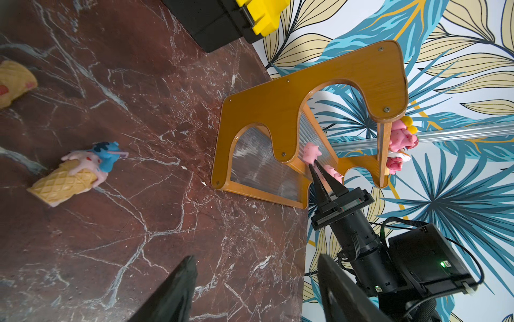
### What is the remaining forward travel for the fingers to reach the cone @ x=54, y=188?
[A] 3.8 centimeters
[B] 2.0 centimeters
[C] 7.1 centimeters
C

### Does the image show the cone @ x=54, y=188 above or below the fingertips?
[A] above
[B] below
A

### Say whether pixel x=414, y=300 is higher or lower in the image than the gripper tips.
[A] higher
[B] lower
B

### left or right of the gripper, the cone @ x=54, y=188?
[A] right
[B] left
B

